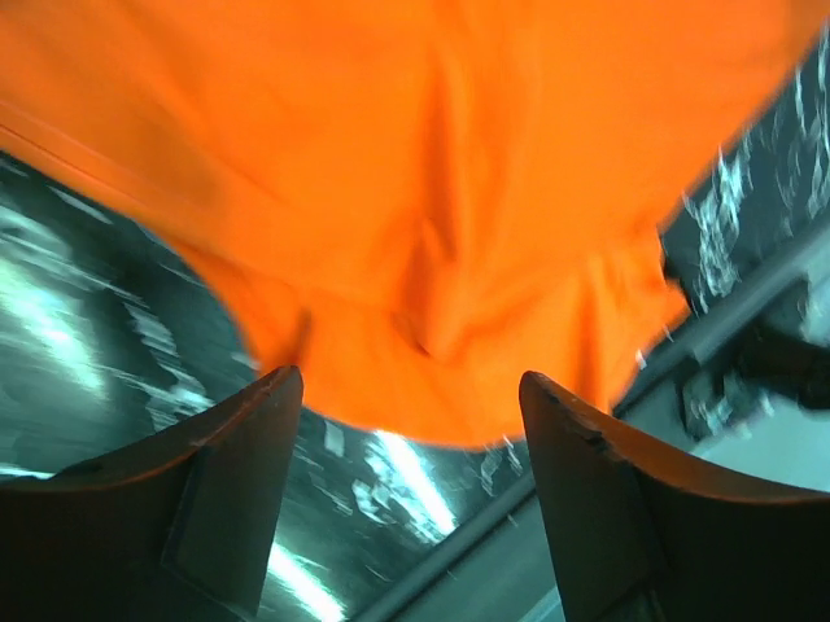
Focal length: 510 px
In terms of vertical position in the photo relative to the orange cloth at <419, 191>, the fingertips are further down.
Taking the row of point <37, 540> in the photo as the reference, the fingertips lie above it.
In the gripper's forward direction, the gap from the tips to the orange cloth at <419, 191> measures 135 millimetres.
